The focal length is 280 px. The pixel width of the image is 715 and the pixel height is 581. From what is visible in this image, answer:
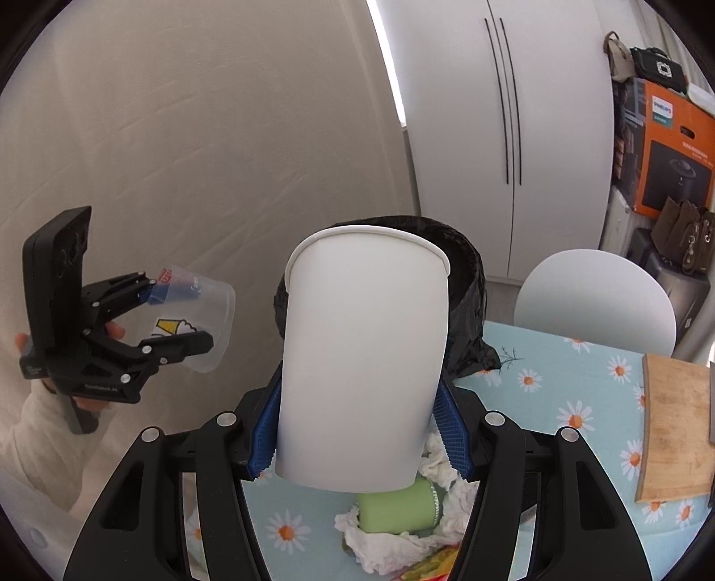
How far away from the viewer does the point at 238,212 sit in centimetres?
52.3

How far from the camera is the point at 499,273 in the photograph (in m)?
1.423

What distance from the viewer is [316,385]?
0.273ft

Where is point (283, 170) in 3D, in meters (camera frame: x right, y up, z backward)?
(-0.175, 0.306, -0.597)

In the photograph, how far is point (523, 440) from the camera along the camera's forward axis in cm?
6.2

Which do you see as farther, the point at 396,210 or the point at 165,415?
the point at 396,210

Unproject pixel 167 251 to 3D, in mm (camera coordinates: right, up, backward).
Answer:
(-337, 82, -404)

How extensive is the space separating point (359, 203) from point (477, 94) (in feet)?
2.425

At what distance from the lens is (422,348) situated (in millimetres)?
90

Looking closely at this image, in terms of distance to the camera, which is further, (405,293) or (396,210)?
(396,210)

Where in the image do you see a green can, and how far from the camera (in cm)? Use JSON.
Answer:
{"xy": [397, 509], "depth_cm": 22.4}

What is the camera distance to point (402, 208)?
3.993 ft

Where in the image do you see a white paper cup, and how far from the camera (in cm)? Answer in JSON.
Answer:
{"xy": [364, 357], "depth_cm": 8.3}

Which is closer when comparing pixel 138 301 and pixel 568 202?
pixel 138 301

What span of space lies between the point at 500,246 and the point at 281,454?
4.908ft

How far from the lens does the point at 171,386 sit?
17.12 inches

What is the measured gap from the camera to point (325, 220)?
0.774 metres

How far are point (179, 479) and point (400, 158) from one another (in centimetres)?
130.5
